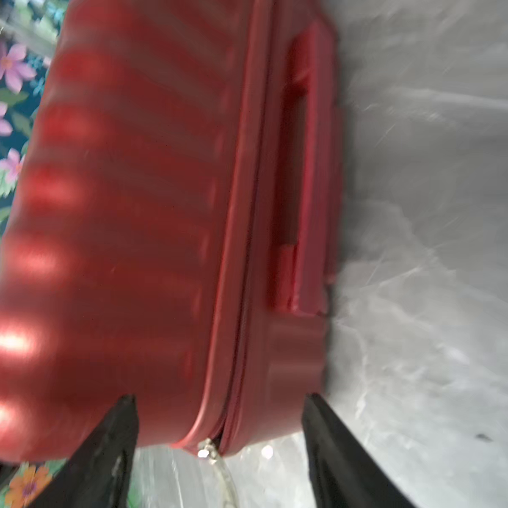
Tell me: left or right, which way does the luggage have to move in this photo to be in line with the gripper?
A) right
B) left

A)

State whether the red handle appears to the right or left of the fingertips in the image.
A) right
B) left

A)

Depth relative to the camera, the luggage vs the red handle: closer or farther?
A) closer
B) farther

A)

